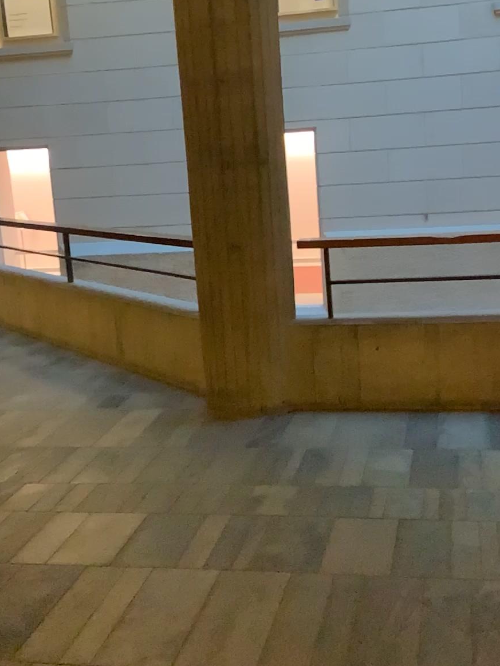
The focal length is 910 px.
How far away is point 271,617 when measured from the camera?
2.95 metres

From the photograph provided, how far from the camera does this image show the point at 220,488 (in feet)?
13.2

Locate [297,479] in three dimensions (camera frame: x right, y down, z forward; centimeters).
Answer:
(21, 64, 405)

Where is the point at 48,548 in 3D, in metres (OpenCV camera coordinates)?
(-0.76, 0.81, 3.53)

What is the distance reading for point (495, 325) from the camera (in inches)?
189

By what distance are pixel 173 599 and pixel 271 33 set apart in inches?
118

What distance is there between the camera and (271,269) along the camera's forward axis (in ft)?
16.0

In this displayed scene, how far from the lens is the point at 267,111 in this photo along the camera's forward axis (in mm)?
4723

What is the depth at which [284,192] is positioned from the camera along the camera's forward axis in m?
4.91

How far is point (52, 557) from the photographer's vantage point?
346 centimetres

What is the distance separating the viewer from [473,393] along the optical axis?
4.78m

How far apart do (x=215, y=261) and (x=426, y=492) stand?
5.57 ft

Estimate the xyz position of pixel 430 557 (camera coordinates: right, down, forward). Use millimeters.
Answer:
(634, 784, 3246)

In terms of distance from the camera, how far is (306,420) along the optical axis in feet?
16.0
